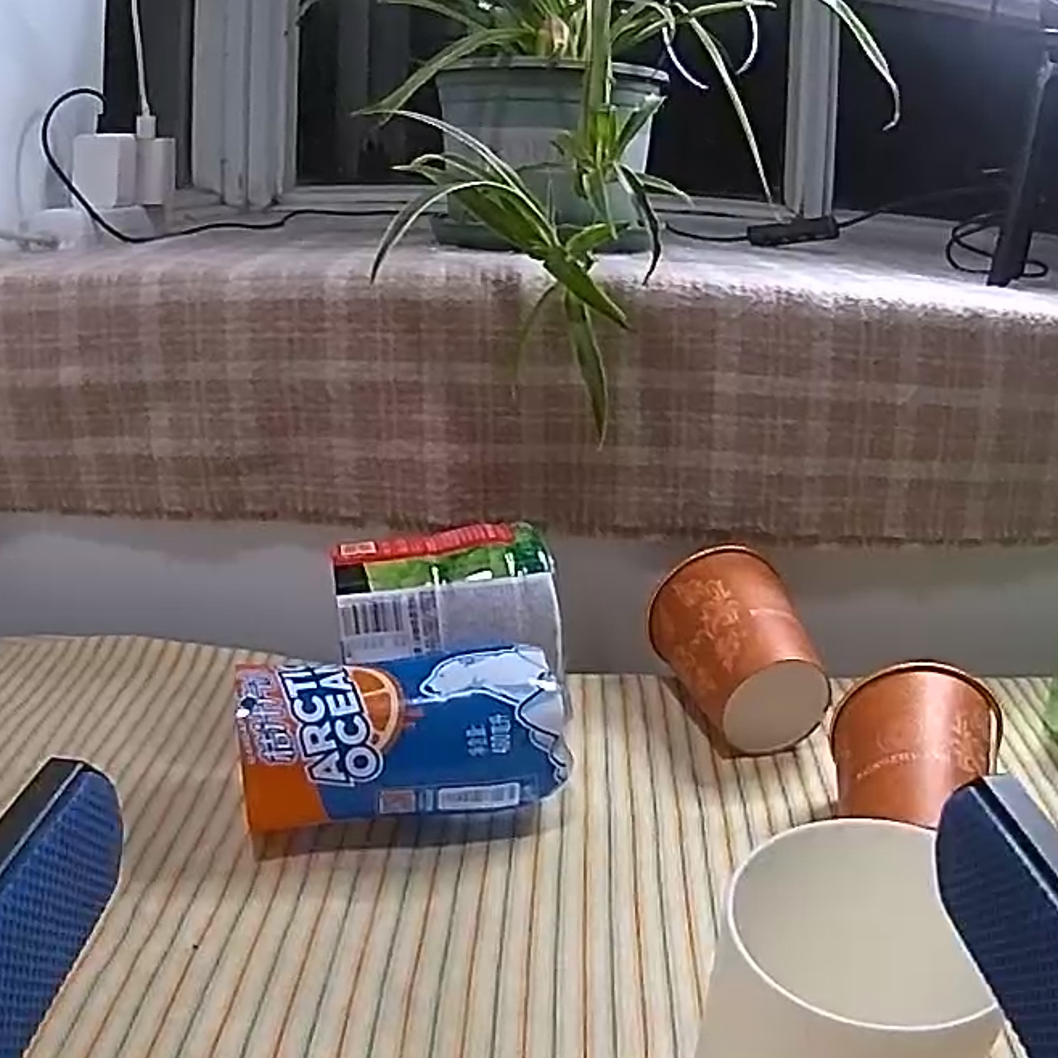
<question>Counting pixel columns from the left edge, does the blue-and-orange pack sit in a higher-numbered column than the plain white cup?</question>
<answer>no</answer>
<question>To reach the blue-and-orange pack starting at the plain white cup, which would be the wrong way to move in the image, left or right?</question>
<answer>right</answer>
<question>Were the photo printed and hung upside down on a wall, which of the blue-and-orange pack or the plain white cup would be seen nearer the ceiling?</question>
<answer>the plain white cup</answer>
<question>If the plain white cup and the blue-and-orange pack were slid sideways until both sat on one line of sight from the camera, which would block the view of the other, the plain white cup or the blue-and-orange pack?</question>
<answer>the plain white cup</answer>
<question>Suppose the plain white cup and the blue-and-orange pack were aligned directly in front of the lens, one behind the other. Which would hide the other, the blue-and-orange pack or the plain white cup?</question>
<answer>the plain white cup</answer>
